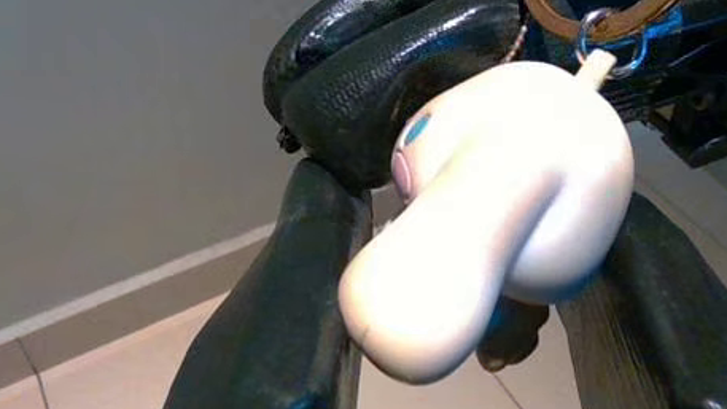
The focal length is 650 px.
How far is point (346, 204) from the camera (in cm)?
9.1
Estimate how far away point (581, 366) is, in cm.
8.0
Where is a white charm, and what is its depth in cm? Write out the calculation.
Location: (492, 220)
Edges: (343, 318), (612, 108)
Size in pixels = sqrt((612 - 343)**2 + (318 - 108)**2) = 341 px
Actual size ~ 3.7 cm
Distance = focal length * actual size / size in pixels = 650 * 3.7 / 341 = 7.1 cm
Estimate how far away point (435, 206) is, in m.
0.07
